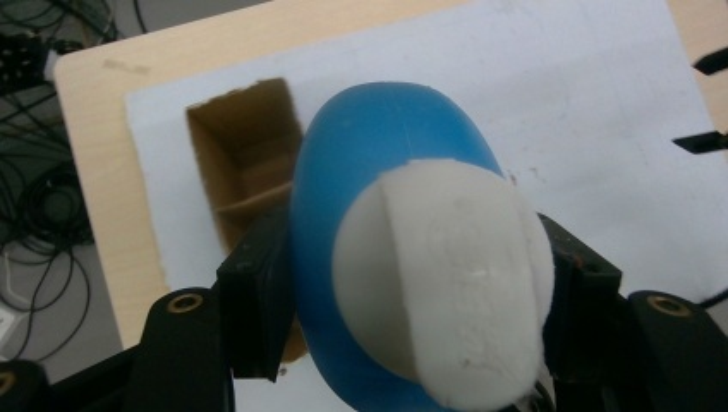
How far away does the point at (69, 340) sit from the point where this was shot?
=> Approximately 1.051 m.
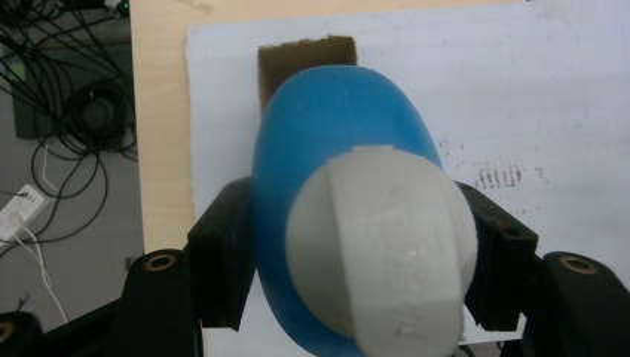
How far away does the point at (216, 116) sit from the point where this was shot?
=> Approximately 0.476 m.
